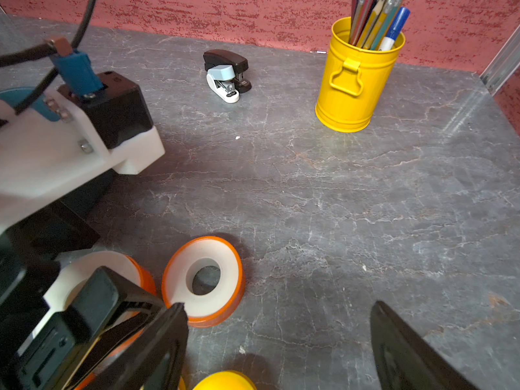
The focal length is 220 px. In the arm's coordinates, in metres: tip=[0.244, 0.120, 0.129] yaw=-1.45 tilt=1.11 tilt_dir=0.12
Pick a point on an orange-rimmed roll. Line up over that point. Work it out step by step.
Orange-rimmed roll: pixel (209, 307)
Going straight down, the gripper lands at: (275, 341)
Offset right in the picture ≈ -0.055 m
Offset up in the picture ≈ 0.020 m
Picture right, in the arm's axes = (cos(yaw), sin(yaw)) = (cos(-1.45), sin(-1.45)) = (0.121, -0.993)
Picture up, in the arm's axes = (-sin(yaw), cos(yaw)) = (0.993, 0.121)
Move = offset right · picture right + offset up · picture up = -0.055 · (0.121, -0.993) + 0.020 · (0.993, 0.121) = (0.013, 0.057) m
New position = tip + move = (0.244, 0.120) + (0.013, 0.057) = (0.257, 0.177) m
Distance to move = √(0.013² + 0.057²) = 0.058 m
Lined up before the move (within 0.02 m)? 0.058 ≥ 0.02, so no
